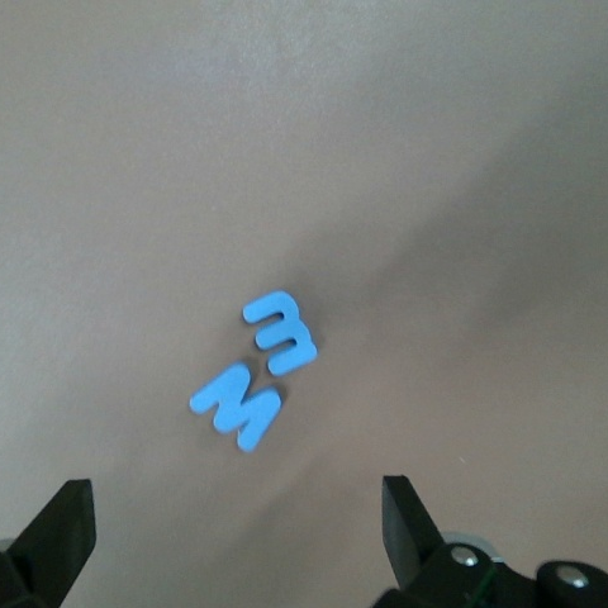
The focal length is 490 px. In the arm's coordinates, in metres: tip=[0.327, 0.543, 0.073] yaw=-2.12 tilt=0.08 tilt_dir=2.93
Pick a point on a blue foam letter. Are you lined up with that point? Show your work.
Blue foam letter: pixel (250, 414)
Spot straight below the gripper: (243, 405)
Gap right in the image ≈ 0.003 m
Gap up in the image ≈ -0.005 m
Image right, in the arm's axes = (cos(yaw), sin(yaw)) = (cos(-2.12), sin(-2.12)) = (-0.522, -0.853)
Image up, in the arm's axes = (-sin(yaw), cos(yaw)) = (0.853, -0.522)
Move = gap right · image right + gap up · image up = 0.003 · (-0.522, -0.853) + (-0.005) · (0.853, -0.522) = (-0.006, 0.000) m
Target = tip + move = (0.327, 0.543) + (-0.006, 0.000) = (0.321, 0.543) m
Distance to move = √((-0.006)² + 0.000²) = 0.006 m
Lined up (within 0.02 m)? 0.006 < 0.02, so yes
